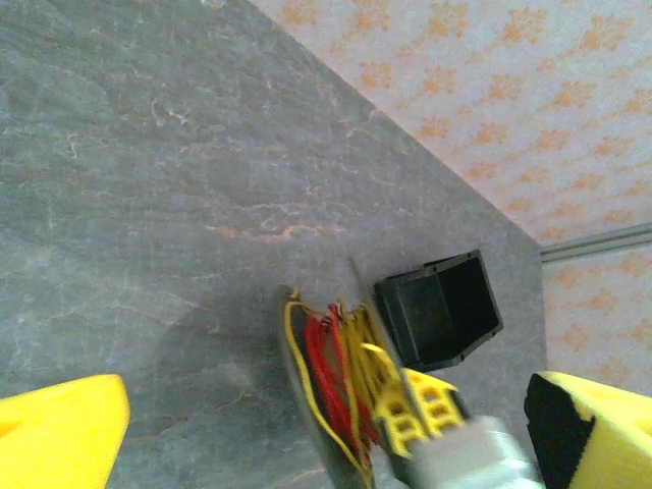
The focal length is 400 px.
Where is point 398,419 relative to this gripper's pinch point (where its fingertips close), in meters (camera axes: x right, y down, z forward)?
(0.045, 0.069, 0.144)

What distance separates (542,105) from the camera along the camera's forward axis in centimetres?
59.1

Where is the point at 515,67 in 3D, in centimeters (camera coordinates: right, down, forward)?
(26.7, -24.3, 54.3)

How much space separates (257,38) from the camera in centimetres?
50.8

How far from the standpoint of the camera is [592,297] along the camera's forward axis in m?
0.849

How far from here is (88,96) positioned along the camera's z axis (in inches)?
14.14

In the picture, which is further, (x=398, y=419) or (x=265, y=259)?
(x=265, y=259)

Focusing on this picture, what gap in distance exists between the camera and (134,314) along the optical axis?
1.123ft

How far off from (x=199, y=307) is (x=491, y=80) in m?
0.502

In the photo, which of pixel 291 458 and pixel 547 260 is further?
pixel 547 260

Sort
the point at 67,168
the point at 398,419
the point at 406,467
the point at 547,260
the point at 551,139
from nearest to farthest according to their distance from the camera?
1. the point at 406,467
2. the point at 398,419
3. the point at 67,168
4. the point at 551,139
5. the point at 547,260

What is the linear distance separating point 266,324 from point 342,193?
8.40 inches

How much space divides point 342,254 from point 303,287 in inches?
3.19

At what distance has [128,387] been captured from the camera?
1.070 ft

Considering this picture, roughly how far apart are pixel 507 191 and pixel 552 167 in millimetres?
95

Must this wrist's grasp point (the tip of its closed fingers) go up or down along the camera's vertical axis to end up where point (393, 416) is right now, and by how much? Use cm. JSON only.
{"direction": "down", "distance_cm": 7.1}

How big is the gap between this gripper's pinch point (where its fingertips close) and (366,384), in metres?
0.201

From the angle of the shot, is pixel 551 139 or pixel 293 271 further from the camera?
pixel 551 139

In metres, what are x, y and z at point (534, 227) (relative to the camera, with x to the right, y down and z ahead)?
(0.471, -0.039, 0.881)

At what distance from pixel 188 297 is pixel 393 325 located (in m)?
0.250

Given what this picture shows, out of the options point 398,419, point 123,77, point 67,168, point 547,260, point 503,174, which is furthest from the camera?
point 547,260

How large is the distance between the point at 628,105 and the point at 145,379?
70.4cm

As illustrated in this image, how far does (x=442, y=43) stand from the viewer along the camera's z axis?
530 millimetres

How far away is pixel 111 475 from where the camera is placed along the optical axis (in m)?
0.305

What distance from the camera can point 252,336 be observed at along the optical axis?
407 mm

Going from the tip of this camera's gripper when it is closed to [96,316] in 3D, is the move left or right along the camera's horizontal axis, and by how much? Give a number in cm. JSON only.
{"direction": "left", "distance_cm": 18.4}

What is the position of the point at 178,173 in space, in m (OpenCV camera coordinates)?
(-0.142, -0.071, 0.398)
